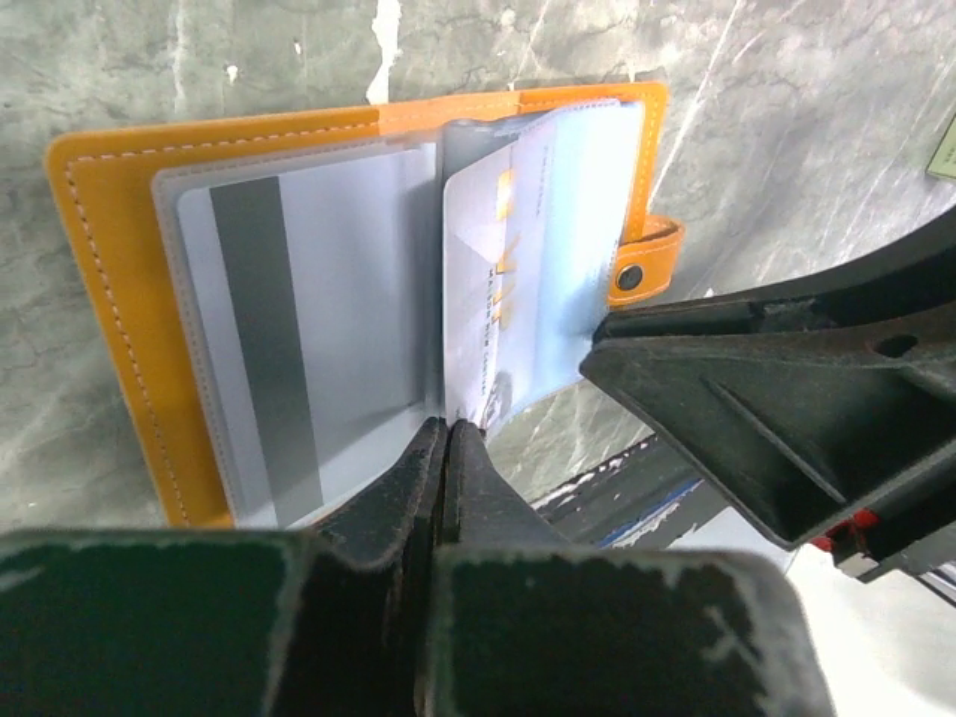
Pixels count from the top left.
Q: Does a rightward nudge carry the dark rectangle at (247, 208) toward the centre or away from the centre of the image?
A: toward the centre
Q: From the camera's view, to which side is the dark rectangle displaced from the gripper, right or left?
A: left
